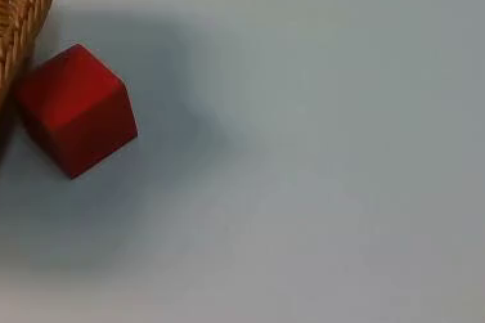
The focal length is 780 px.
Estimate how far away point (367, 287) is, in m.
0.42
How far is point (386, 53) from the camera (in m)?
0.54
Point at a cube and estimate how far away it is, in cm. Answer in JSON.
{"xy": [71, 101], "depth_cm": 45.0}
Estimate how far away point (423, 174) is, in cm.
46.7
